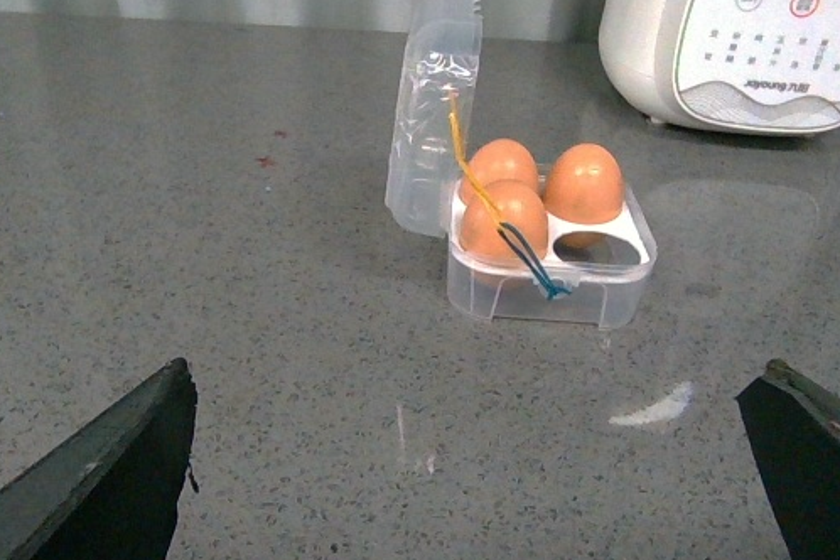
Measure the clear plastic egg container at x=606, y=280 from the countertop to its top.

approximately 3.6 cm

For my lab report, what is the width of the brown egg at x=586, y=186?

approximately 3.8 cm

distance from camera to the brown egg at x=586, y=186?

approximately 34.1 cm

